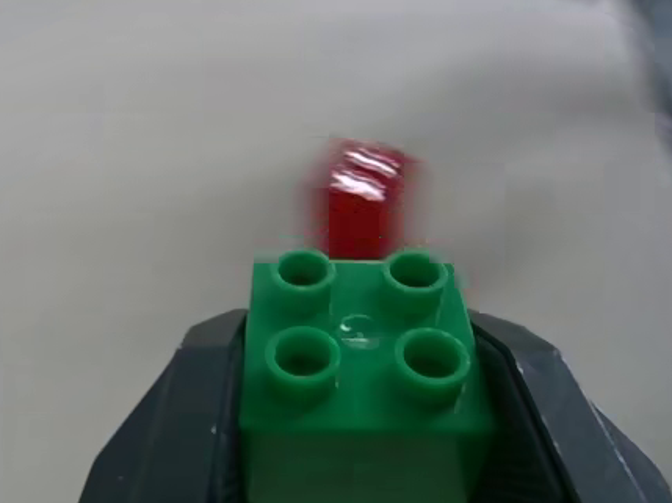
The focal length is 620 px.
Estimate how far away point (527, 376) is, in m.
0.069
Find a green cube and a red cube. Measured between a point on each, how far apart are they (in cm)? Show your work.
Green cube: pixel (354, 400), depth ≈ 7.3 cm
Red cube: pixel (359, 198), depth ≈ 21.9 cm
Gap across the image ≈ 4.8 cm
Depth gap = 21.9 - 7.3 = 14.6 cm
Distance = √(gap across the image² + depth gap²) = √(4.8² + 14.6²) = 15.4 cm
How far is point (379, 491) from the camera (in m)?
0.079
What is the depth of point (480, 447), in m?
0.072
